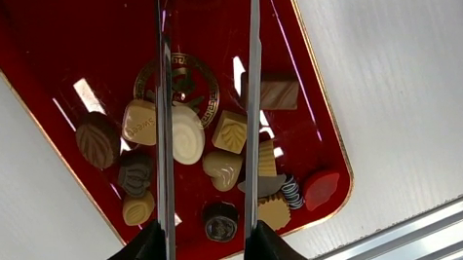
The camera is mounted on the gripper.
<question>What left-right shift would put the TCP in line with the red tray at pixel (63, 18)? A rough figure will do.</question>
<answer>left: 8 centimetres</answer>
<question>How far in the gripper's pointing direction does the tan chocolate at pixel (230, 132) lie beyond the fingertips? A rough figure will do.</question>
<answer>10 centimetres</answer>
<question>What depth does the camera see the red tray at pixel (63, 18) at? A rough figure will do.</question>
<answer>22 centimetres</answer>
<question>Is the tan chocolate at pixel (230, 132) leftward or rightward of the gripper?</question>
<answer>right</answer>
